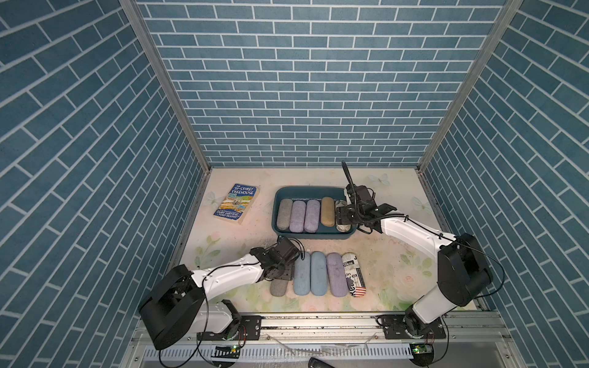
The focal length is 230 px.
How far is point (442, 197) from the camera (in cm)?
110.6
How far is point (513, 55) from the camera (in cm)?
72.9
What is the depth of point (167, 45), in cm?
80.9
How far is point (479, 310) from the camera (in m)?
0.82
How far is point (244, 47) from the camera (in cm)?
81.3
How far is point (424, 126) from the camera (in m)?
1.07
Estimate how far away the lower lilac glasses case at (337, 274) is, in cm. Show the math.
Edges: (333, 252), (341, 297)
Actual span ≈ 16.3 cm
Span in pixels = sqrt((341 - 333)^2 + (297 - 252)^2) = 46 px
Distance from the camera = focal length * actual span / span in pixels = 230 * 16.3 / 46 = 81.5 cm
